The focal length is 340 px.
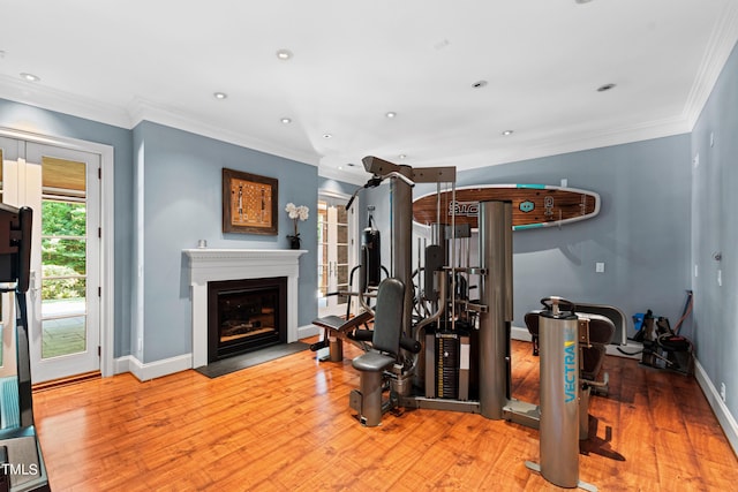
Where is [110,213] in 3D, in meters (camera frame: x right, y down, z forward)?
(-2.75, -0.34, 3.62)

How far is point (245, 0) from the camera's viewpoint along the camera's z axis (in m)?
2.09

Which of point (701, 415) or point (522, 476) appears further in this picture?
point (701, 415)

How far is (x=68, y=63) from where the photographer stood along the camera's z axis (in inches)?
111

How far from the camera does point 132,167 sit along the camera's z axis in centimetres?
378

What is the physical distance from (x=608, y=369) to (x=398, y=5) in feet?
14.0

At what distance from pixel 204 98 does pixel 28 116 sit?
5.16 ft

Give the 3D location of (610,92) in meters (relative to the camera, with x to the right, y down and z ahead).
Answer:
(2.36, -1.50, 3.33)

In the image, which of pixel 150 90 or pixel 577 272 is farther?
pixel 577 272

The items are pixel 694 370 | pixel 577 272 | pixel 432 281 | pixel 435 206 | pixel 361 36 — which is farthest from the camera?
pixel 435 206

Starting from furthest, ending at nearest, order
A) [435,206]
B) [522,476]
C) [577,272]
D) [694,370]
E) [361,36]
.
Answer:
[435,206], [577,272], [694,370], [361,36], [522,476]

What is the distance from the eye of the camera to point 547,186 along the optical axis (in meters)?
4.83

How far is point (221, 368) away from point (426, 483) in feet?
9.12

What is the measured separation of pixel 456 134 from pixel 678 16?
2.41 metres

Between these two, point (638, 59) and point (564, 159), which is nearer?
point (638, 59)

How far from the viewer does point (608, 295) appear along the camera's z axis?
440 cm

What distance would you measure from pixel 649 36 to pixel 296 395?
13.1ft

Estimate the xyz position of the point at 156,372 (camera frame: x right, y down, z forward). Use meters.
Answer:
(-2.26, 1.34, 3.62)

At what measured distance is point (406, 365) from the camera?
9.93 ft

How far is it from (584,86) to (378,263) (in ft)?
8.42

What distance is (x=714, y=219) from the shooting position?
2.93 meters

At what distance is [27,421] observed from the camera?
1.39 m

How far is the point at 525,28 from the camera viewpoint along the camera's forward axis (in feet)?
7.72
